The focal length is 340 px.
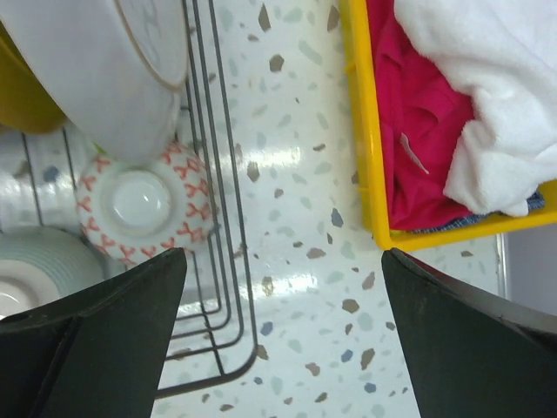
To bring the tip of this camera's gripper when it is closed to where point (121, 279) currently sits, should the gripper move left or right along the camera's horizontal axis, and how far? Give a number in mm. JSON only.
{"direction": "left", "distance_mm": 49}

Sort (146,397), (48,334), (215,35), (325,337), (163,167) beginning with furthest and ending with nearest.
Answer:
(325,337), (215,35), (163,167), (146,397), (48,334)

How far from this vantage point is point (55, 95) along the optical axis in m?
0.15

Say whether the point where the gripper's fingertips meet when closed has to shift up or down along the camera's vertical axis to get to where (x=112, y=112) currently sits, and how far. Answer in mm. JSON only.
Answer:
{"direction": "up", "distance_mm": 71}

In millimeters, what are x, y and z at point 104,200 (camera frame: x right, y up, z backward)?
(-132, 10, -248)

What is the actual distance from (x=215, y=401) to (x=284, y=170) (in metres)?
0.25

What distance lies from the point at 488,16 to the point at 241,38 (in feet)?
0.71

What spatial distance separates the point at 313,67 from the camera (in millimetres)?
359

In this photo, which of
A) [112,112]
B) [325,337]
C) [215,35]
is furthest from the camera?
[325,337]

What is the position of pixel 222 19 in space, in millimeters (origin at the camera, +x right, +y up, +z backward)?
(-62, 192, -335)

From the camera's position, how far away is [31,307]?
0.24m

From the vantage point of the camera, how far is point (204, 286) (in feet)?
1.13

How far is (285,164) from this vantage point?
35.8 centimetres

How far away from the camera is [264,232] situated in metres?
0.36

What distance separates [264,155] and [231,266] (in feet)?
0.39

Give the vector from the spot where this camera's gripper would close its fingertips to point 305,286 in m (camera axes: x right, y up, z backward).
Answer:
(0.023, -0.060, -0.221)

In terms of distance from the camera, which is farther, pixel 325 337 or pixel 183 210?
pixel 325 337

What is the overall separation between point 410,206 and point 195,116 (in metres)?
0.22

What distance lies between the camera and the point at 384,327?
39.6 centimetres

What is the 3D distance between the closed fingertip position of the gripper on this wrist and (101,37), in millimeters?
130

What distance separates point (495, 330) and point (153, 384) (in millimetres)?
105

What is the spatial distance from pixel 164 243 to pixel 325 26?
277mm

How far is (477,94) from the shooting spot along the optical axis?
11.50 inches

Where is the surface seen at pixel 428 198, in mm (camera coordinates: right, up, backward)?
(138, 15, -329)

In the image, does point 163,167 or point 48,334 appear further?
point 163,167

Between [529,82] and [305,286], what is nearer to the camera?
[529,82]

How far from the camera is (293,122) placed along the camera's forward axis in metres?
0.36
